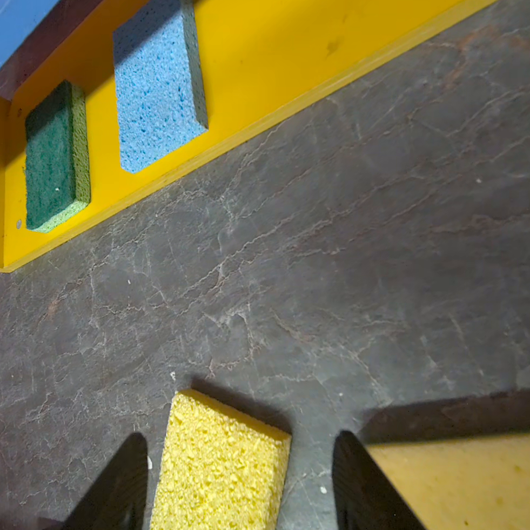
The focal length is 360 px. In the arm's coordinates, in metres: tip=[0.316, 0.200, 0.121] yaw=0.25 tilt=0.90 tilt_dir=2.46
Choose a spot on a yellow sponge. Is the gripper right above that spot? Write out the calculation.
Yellow sponge: pixel (215, 487)
Where the gripper would land: (358, 394)
Gap right in the image ≈ -0.077 m
Gap up in the image ≈ -0.050 m
Image right, in the arm's axes = (cos(yaw), sin(yaw)) = (cos(0.25), sin(0.25)) = (0.969, 0.247)
Image up, in the arm's axes = (-sin(yaw), cos(yaw)) = (-0.247, 0.969)
Move = gap right × image right + gap up × image up = -0.077 × (0.969, 0.247) + (-0.050) × (-0.247, 0.969) = (-0.062, -0.067) m
Target = tip + move = (0.316, 0.200) + (-0.062, -0.067) = (0.254, 0.133) m
Distance to move = √((-0.062)² + (-0.067)²) = 0.091 m
Lined up (within 0.02 m)? 0.091 ≥ 0.02, so no
